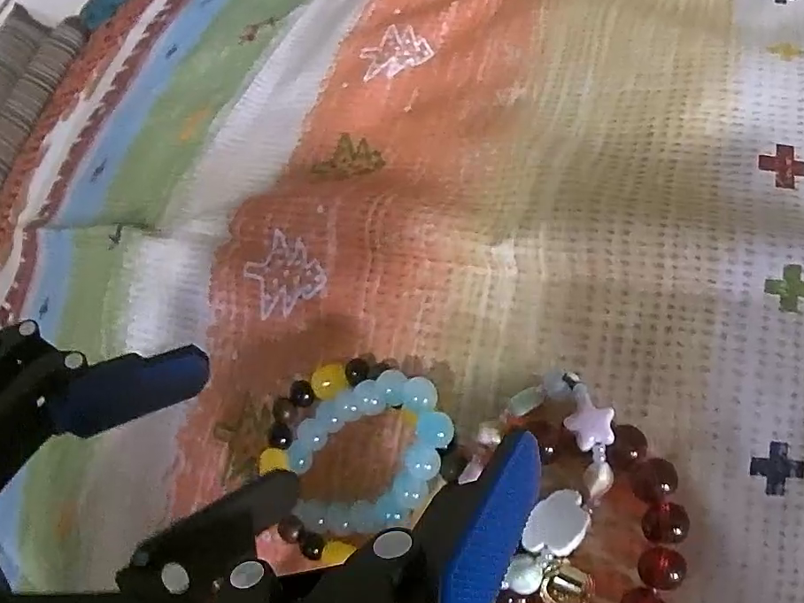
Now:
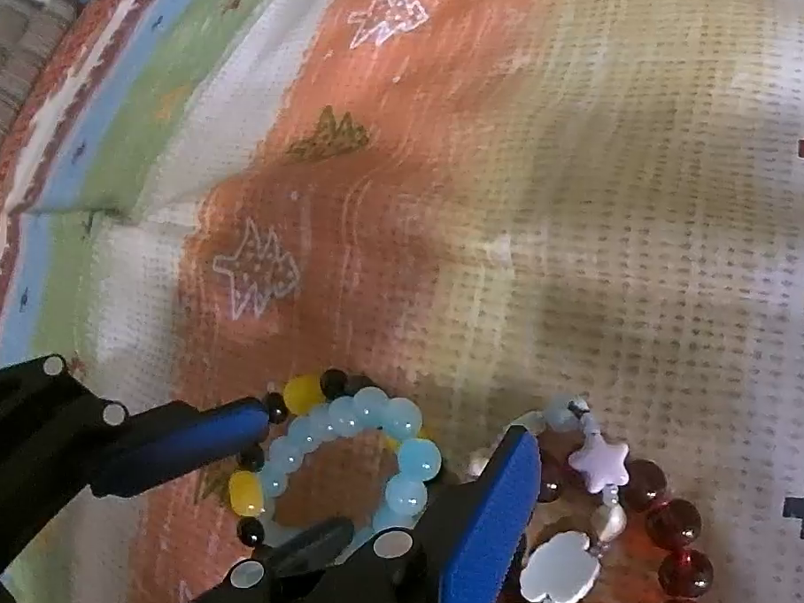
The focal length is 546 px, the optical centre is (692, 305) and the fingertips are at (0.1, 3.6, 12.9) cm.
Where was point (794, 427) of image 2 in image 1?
[757, 396]
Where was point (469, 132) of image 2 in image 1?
[477, 155]
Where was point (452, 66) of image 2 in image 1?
[460, 96]
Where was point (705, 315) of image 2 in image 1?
[678, 303]
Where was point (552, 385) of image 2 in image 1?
[550, 365]
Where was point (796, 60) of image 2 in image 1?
[757, 86]
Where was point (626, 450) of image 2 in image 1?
[612, 413]
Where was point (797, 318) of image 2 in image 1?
[757, 303]
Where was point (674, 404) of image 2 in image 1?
[653, 378]
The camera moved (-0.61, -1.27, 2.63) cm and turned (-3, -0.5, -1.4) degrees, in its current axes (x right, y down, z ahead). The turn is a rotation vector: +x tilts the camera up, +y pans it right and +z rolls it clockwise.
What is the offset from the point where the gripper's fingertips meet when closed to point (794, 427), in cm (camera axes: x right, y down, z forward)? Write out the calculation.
Match in image 1: (757, 396)
Lens distortion: small
With the camera's turn undone = (757, 396) rotated by (3, 0.5, 1.4) degrees = (759, 369)
Parallax in y = 369 - 427 = -58 px
Pixels from centre = 369 - 305 = 64 px
Depth = (focal length × move down - pixels from centre × move ahead) / parallax = (546 × (-1.27) - 64 × 2.63) / (-58) = (-693.42 - 168.32) / (-58) = -861.74 / (-58) = 14.9 cm
Right of the camera = (x - centre x) × depth / focal length = (794 - 692) × 14.9 / 546 = 2.8 cm
Down from the camera = (y - centre y) × depth / focal length = (427 - 305) × 14.9 / 546 = 3.3 cm
From the fingertips = (right, down, depth) - fingertips = (2.8, 3.3, 14.9) - (0.1, 3.6, 12.9) = (2.7, -0.3, 2.0) cm
If I closed now, would that point be between the fingertips? no
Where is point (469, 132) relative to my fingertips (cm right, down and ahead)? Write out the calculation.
Match in image 1: (477, 155)
Lens distortion: too large to triangulate
Depth by eye ≈ 17.0 cm
Right of the camera ≈ -7.7 cm
Down from the camera ≈ -5.9 cm
From the fingertips = (right, down, depth) - fingertips = (-7.7, -5.9, 17.0) - (0.1, 3.6, 12.9) = (-7.8, -9.5, 4.1) cm
If I closed now, would that point be between the fingertips? no
